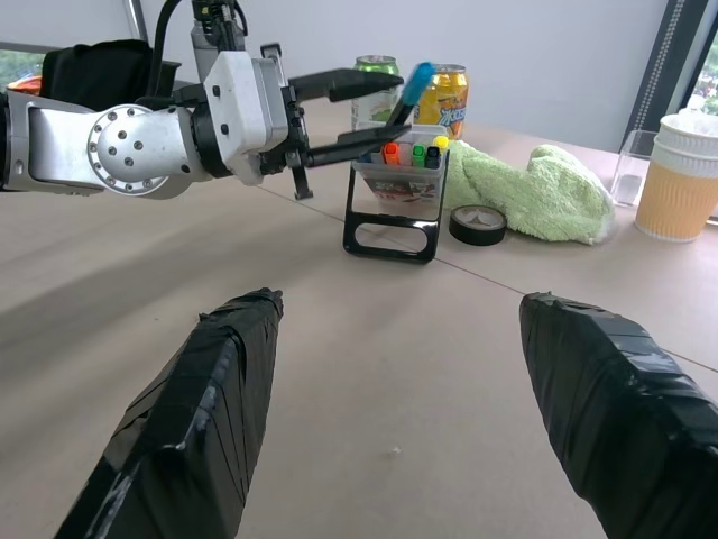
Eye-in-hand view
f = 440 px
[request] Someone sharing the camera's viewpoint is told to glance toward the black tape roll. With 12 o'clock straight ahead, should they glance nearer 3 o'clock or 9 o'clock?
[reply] 3 o'clock
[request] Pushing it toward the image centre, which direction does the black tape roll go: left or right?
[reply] left
